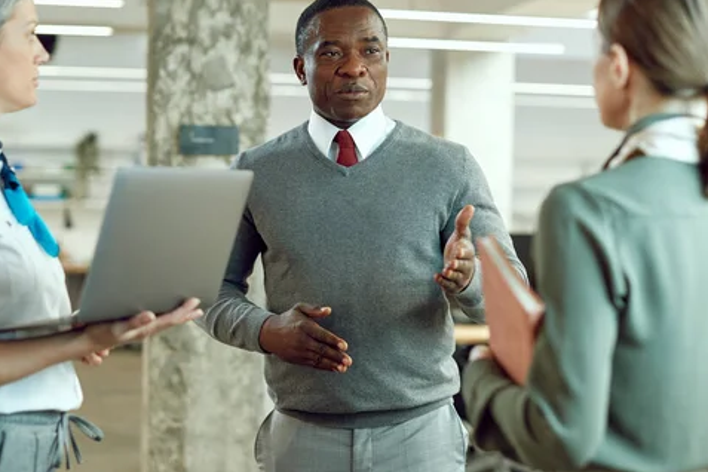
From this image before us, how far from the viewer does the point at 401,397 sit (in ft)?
7.00

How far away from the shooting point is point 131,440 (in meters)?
7.17

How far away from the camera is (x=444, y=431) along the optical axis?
2207mm

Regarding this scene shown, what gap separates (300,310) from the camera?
2.05 metres

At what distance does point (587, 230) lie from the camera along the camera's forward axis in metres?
1.29

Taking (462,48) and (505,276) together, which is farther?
(462,48)

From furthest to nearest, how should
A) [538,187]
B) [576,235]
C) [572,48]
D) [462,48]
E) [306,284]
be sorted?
[538,187] > [572,48] > [462,48] > [306,284] > [576,235]

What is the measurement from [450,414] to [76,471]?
14.2 feet

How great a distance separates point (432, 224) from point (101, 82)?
1196cm

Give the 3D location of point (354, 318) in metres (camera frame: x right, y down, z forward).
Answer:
(0.00, 0.16, 2.16)

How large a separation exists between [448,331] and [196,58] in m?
2.17

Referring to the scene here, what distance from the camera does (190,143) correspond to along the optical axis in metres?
4.06

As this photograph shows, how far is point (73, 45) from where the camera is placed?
12.7 meters

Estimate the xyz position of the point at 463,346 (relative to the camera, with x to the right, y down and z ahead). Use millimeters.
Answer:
(647, 652, 6401)

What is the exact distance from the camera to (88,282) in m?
1.59

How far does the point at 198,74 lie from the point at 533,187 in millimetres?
12314

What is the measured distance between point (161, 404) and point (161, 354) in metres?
0.20

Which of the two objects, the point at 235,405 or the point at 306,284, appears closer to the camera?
the point at 306,284

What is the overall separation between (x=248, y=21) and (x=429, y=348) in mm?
2244

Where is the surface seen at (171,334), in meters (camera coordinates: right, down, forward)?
(-0.70, 0.38, 4.12)

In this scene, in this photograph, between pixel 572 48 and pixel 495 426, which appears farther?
pixel 572 48

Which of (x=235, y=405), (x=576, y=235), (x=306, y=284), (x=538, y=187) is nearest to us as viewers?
(x=576, y=235)

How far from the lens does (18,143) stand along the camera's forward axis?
13.6 metres
